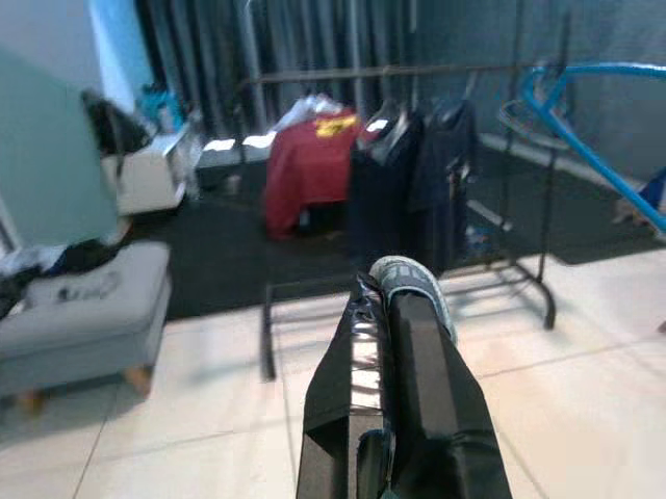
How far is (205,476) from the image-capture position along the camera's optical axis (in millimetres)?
983

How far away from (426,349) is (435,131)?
1.082 m

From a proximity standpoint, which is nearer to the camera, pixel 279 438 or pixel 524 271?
pixel 279 438

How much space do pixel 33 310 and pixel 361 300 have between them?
131.3 centimetres

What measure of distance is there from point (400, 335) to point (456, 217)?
3.830 ft

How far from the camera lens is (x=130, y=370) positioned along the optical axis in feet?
3.949

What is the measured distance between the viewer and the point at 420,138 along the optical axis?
42.74 inches

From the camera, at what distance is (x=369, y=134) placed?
109.9 cm

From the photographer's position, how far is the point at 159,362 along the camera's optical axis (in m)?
1.386

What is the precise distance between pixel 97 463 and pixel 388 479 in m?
1.248

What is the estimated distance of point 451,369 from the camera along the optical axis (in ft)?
0.224

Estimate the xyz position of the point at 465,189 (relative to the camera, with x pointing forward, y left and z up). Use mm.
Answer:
(1183, -364, 162)

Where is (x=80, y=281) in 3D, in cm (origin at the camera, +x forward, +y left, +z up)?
(123.8, 75.7, -10.0)

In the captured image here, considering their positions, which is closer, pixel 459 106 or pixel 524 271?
pixel 459 106

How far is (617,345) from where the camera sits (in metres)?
1.258

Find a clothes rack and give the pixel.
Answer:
[416, 71]

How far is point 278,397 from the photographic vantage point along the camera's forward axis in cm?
120.1
